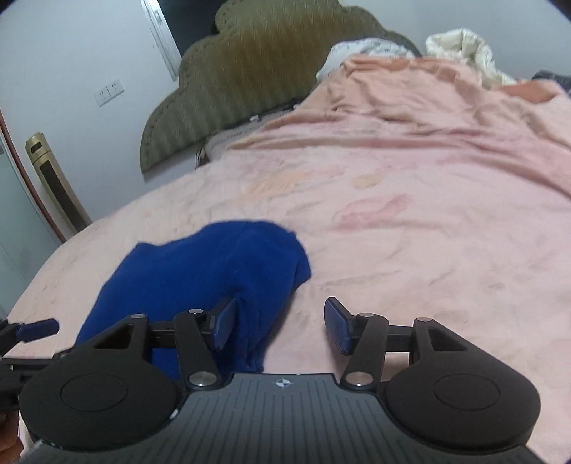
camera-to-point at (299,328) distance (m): 0.175
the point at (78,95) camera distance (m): 1.010
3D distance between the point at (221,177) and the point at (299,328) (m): 0.421
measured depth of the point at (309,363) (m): 0.150
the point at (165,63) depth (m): 1.144
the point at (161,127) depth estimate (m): 1.249
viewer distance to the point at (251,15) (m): 1.115
